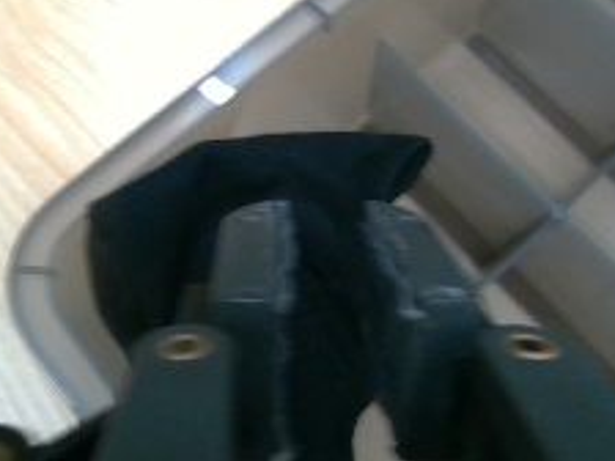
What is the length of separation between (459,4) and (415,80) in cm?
4.8

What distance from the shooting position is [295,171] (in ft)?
0.41

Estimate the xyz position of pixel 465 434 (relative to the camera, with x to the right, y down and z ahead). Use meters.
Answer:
(0.020, 0.026, 0.078)

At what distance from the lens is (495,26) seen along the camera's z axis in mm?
230

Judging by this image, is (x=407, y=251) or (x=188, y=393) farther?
(x=407, y=251)

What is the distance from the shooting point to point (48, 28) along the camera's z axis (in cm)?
23.9

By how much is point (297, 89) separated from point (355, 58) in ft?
0.08

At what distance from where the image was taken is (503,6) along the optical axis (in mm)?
220

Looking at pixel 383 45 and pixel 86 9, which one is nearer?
pixel 383 45

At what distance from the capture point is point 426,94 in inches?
7.20

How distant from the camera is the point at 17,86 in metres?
0.23

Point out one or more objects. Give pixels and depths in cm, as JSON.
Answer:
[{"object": "black cloth", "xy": [146, 251], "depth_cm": 12.0}]

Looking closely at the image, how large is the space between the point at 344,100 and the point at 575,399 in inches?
5.98

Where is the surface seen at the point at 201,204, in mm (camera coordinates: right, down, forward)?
(-22, -6, 125)

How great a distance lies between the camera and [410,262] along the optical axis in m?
0.09

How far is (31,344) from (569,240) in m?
0.14

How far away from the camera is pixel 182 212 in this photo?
0.12 metres

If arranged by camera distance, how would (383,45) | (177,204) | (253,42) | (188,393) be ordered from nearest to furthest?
1. (188,393)
2. (177,204)
3. (253,42)
4. (383,45)
